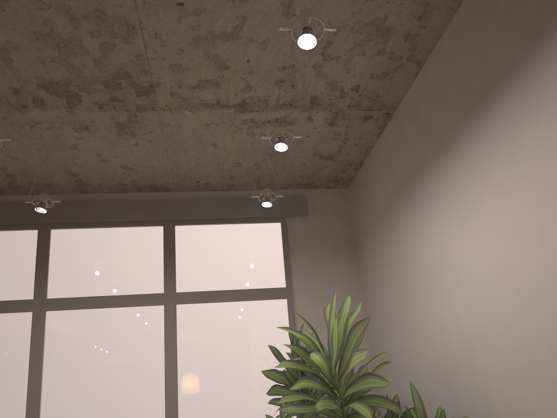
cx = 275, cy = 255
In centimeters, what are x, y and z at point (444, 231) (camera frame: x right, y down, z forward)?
(93, -13, 263)

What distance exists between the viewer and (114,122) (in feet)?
10.3

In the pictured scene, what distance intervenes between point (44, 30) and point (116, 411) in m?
2.64

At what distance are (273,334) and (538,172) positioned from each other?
2.54 m

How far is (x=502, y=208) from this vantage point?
2.10 meters

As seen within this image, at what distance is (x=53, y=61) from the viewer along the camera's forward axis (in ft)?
8.34

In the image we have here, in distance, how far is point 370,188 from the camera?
3823mm

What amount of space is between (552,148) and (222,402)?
2.91 metres

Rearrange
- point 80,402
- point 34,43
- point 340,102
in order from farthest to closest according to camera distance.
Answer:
point 80,402 → point 340,102 → point 34,43

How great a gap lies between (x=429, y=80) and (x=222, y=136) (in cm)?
143

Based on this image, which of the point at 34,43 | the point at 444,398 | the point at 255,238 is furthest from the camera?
the point at 255,238

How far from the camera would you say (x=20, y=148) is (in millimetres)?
3346

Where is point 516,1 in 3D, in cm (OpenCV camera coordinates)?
(98, -103, 195)

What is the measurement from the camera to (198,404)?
3746 millimetres

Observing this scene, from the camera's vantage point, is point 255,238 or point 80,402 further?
point 255,238

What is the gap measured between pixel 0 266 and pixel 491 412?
3672 millimetres

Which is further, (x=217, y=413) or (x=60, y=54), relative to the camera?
(x=217, y=413)

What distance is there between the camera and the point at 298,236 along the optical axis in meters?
4.24

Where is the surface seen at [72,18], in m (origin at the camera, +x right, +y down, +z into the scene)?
(-0.96, -1.12, 2.27)

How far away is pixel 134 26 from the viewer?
235 cm

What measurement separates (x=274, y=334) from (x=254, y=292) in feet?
1.28

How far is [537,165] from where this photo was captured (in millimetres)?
1858

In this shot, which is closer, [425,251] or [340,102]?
[425,251]
